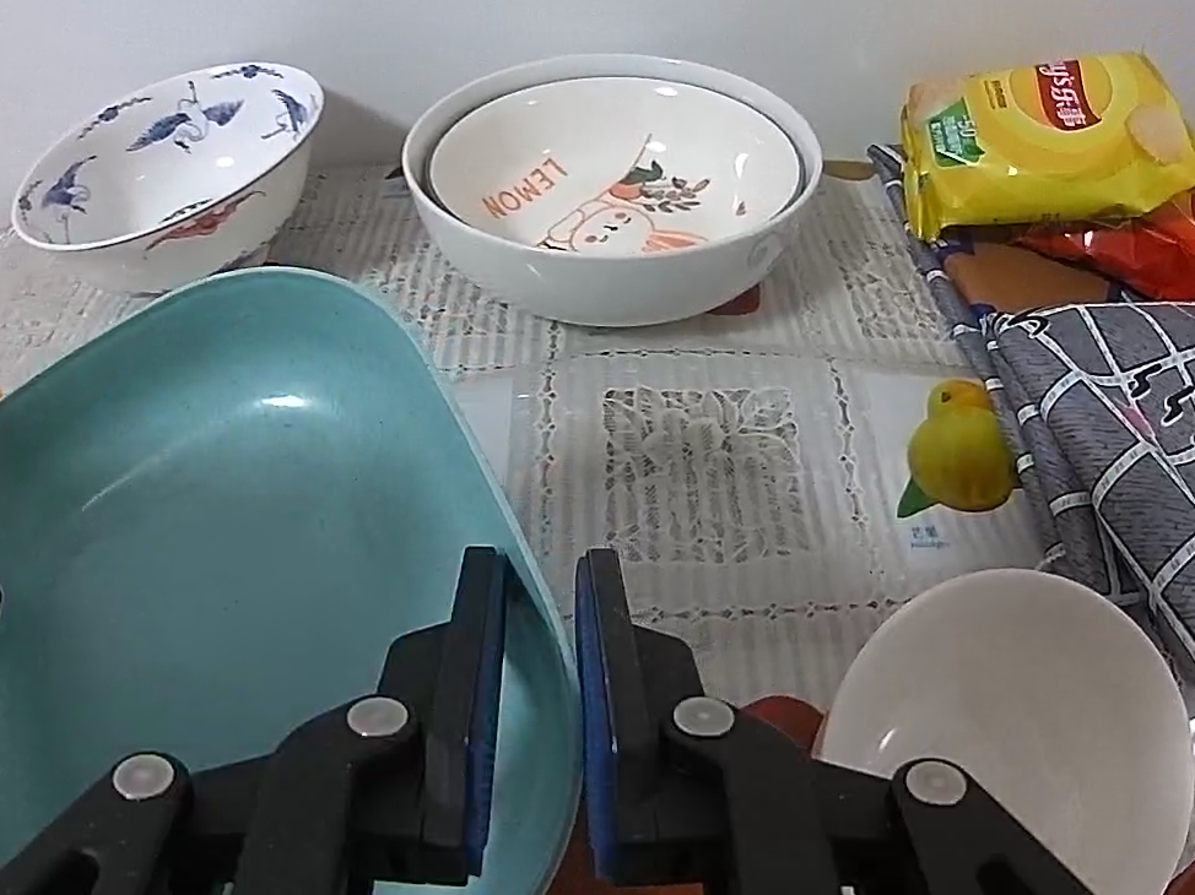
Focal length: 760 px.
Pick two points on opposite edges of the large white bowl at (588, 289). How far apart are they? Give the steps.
Real size ≈ 18.5 cm
Edges: (411, 190), (816, 190)
Size in pixels = 816 - 411 = 405 px
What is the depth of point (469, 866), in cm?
6.3
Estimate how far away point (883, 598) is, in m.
0.244
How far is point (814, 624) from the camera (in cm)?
24.2
